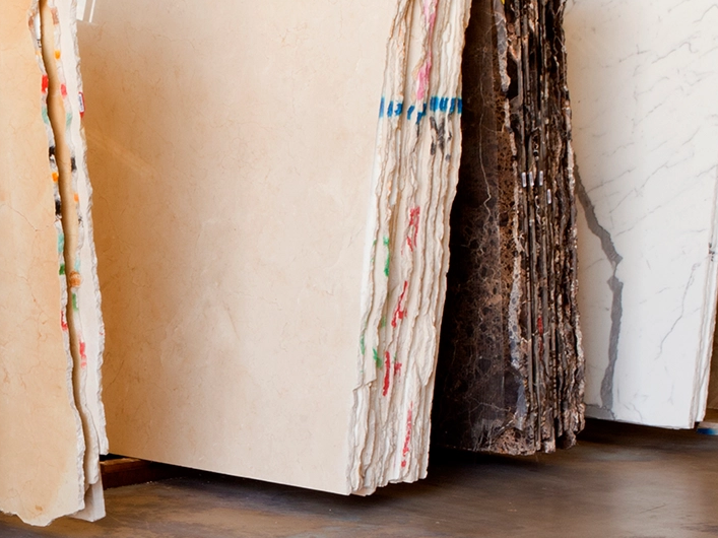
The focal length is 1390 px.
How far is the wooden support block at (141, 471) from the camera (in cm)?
456.4
